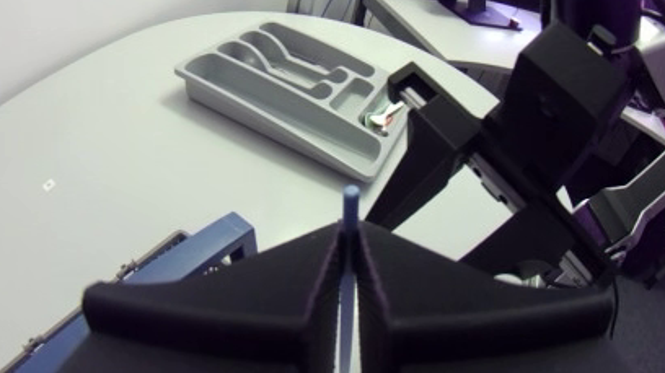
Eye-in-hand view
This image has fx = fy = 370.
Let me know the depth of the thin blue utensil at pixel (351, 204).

about 104mm

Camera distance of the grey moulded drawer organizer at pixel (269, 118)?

about 507mm

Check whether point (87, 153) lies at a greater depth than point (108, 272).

yes

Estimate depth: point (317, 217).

about 470mm

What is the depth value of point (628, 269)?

about 1386mm

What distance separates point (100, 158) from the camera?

about 451mm

